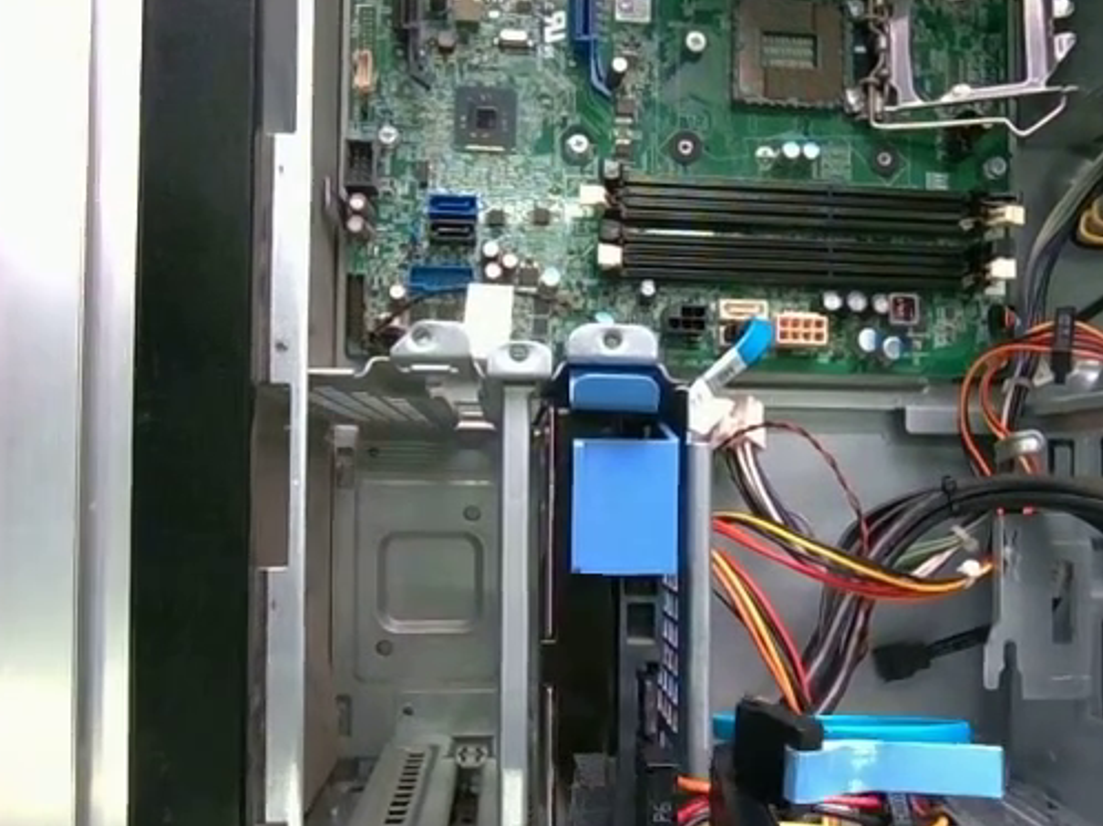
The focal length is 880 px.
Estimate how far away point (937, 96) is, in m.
0.319
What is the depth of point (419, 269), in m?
0.297
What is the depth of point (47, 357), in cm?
30.6
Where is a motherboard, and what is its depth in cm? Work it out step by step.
Location: (605, 122)
Endpoints: (346, 147), (1008, 147)
Size in the image = 1008 - 346 = 662 px
Physical size ~ 24.0 cm
Distance = focal length * physical size / size in the image = 880 * 24.0 / 662 = 31.9 cm
